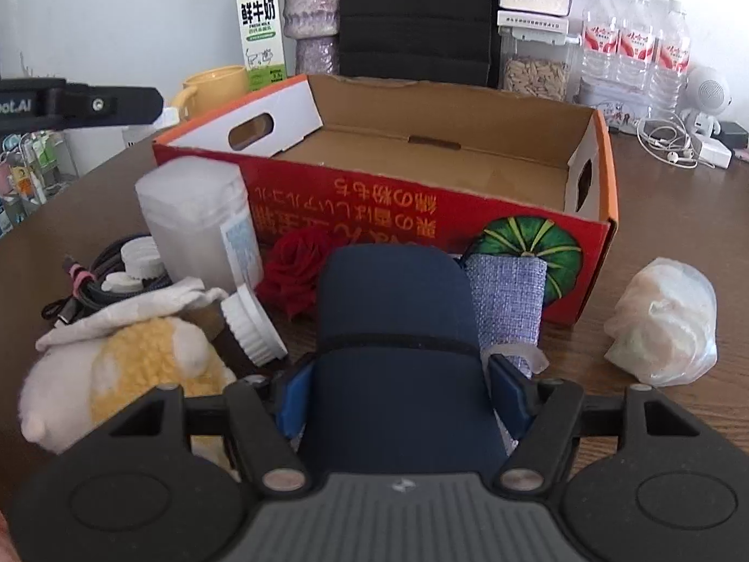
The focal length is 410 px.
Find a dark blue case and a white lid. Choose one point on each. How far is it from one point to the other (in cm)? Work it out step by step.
Dark blue case: pixel (398, 308), depth ≈ 13.9 cm
White lid: pixel (252, 324), depth ≈ 17.4 cm
Difference in the image plane ≈ 6.8 cm
Depth difference = 17.4 - 13.9 = 3.5 cm
Straight-line distance = sqrt(difference in the image plane^2 + depth difference^2) = sqrt(6.8^2 + 3.5^2) = 7.6 cm
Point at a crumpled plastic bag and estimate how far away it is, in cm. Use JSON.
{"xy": [664, 324], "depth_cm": 15.3}
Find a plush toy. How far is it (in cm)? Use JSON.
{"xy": [127, 368], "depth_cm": 12.2}
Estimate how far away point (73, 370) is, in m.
0.126
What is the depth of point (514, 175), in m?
0.364
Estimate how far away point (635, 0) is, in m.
0.460
